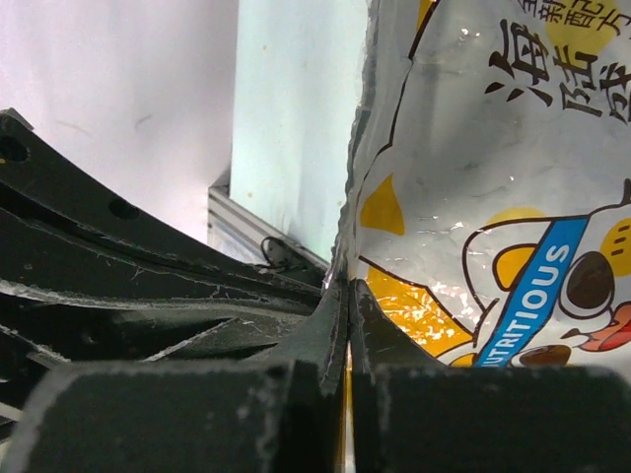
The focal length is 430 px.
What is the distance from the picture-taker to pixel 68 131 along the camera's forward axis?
62.6 cm

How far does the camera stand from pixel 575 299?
5.89 inches

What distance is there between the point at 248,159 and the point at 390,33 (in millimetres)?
580

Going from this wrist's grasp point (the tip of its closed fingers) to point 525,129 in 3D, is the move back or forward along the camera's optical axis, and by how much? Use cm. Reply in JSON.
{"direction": "back", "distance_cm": 2.4}

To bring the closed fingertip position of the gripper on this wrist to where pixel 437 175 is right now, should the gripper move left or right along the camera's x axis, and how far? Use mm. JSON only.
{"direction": "right", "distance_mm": 28}

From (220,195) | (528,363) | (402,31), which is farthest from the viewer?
(220,195)

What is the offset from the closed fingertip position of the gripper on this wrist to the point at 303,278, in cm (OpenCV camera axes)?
(-2.8, 3.8, 42.1)

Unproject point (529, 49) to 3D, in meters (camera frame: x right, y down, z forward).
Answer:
(0.063, -0.055, 0.119)

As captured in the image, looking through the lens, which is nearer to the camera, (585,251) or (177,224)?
(585,251)

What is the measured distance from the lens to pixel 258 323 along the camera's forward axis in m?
0.15

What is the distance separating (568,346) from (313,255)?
1.430 ft

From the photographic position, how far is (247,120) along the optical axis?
665 mm

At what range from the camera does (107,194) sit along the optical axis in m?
0.14

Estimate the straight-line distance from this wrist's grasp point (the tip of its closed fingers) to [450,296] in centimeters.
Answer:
3.8

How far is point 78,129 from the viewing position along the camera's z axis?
0.63 meters

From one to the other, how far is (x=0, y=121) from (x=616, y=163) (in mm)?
197

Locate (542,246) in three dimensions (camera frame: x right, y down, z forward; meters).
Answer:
(0.078, 0.004, 0.140)

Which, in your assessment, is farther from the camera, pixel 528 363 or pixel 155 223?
pixel 528 363

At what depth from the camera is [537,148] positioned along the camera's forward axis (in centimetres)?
12.8

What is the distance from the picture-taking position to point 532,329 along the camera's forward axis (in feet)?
0.51

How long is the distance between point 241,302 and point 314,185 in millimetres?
436

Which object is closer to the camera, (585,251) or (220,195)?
(585,251)

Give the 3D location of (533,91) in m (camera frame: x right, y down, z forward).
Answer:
(0.065, -0.044, 0.121)

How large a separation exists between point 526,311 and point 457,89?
0.09m

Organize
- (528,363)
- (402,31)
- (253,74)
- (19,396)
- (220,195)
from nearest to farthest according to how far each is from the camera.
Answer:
1. (402,31)
2. (19,396)
3. (528,363)
4. (253,74)
5. (220,195)

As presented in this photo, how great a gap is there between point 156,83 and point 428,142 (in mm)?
640

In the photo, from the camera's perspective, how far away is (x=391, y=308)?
160mm
